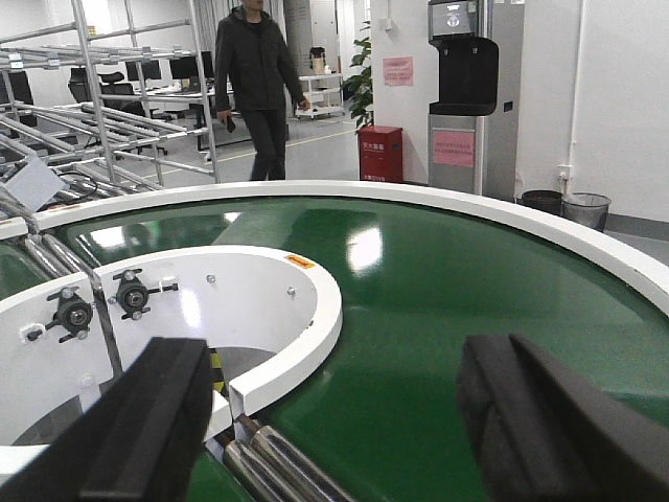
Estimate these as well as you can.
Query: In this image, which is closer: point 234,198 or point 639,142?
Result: Point 234,198.
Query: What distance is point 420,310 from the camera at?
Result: 0.86 m.
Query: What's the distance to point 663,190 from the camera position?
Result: 2.69 m.
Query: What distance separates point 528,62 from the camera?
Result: 2.94 m.
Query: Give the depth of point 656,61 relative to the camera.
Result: 2.55 m.
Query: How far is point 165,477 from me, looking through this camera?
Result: 0.09 m.
